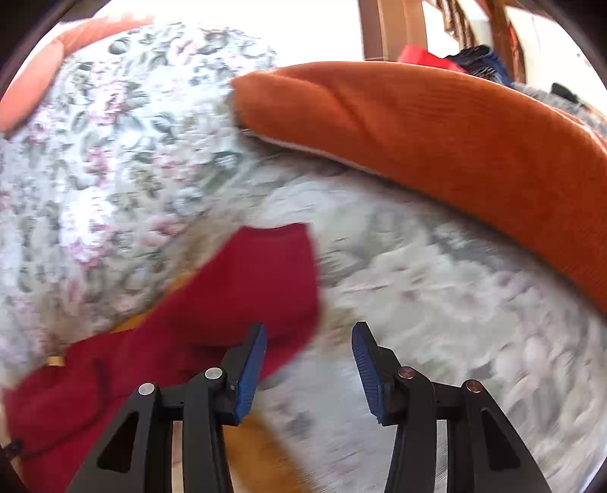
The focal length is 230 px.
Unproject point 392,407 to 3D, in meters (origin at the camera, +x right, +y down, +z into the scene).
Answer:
(0.028, 0.045, 0.063)

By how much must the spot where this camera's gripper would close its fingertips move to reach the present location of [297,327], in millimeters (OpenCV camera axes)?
(-7, 5, 36)

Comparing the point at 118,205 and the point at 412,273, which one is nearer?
the point at 412,273

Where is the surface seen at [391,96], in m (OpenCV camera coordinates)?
(0.060, -0.119, 0.122)

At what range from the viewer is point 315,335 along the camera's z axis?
0.163m

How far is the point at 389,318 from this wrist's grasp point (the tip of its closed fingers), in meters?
0.054

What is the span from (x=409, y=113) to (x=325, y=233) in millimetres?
120

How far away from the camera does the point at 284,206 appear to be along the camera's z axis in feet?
0.796

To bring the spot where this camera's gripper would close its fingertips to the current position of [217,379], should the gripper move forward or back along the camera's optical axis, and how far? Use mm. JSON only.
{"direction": "back", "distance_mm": 58}

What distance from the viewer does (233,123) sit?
1.028ft

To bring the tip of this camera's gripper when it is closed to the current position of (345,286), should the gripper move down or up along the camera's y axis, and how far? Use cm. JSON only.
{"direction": "up", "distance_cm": 2.4}

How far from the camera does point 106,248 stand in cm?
26.2

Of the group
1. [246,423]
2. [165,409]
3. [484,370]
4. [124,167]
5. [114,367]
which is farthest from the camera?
[124,167]

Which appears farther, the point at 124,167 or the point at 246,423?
the point at 124,167

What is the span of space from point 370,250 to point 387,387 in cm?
11.8

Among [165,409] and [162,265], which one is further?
[162,265]

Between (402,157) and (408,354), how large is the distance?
0.446 ft

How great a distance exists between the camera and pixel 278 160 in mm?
314

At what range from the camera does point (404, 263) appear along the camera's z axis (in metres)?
0.156

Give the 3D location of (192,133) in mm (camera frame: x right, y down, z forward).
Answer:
(-177, -212, 291)

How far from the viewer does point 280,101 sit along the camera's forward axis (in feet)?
0.613

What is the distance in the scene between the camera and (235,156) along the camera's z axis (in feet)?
1.068

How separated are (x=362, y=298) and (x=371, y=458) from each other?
0.356 feet

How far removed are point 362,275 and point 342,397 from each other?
85 millimetres

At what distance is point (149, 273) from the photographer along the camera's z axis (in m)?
0.304

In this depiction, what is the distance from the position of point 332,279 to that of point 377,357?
91 millimetres

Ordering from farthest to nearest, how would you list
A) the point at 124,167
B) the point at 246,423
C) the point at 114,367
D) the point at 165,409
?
the point at 124,167 > the point at 114,367 > the point at 246,423 > the point at 165,409
